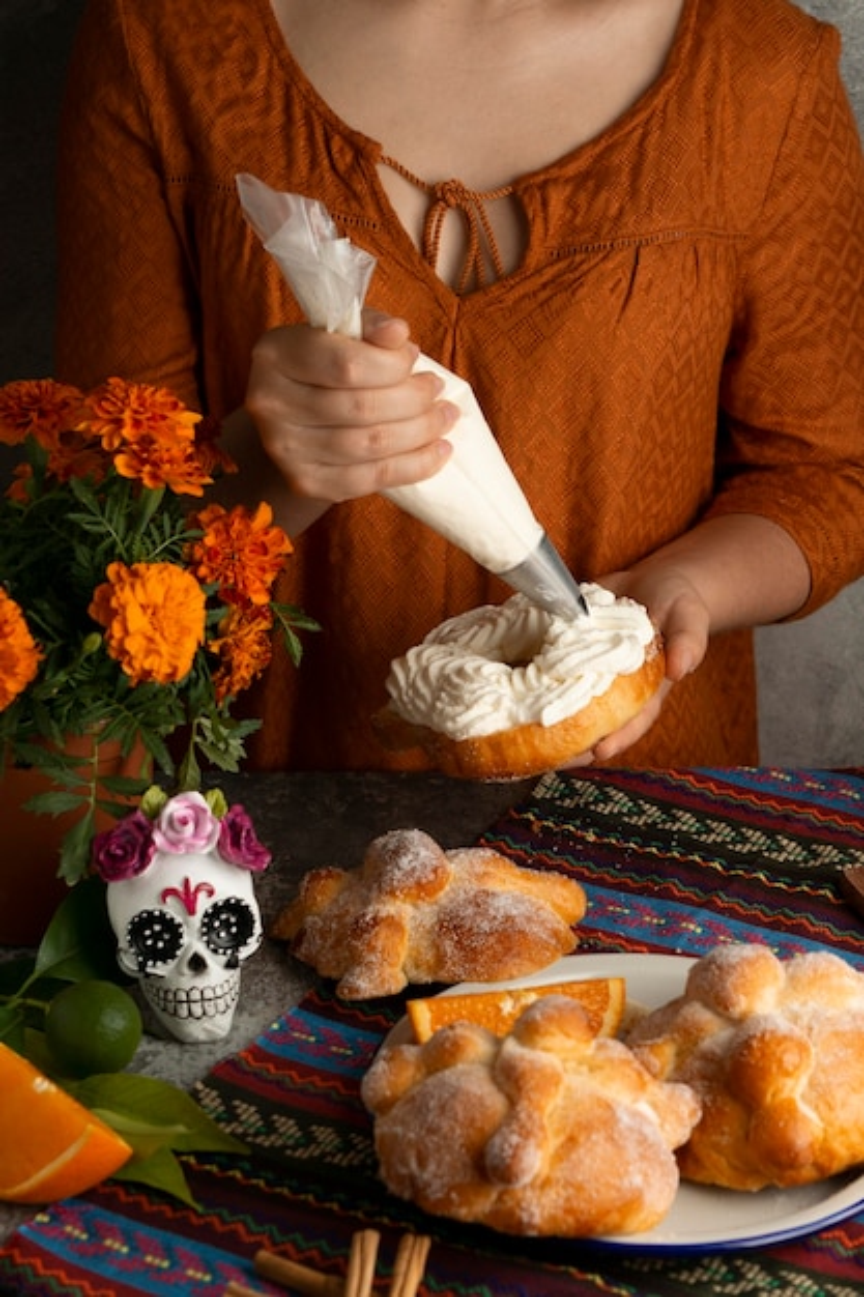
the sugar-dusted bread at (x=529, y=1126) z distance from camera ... 37.3 in
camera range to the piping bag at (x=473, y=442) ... 44.1 in
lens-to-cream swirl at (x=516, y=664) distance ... 48.1 in
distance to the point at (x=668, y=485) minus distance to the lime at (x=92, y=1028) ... 15.6 in
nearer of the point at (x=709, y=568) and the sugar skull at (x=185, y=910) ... the sugar skull at (x=185, y=910)
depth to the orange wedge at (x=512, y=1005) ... 41.6 in
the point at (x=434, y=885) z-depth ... 44.9 in
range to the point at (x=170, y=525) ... 42.6 in
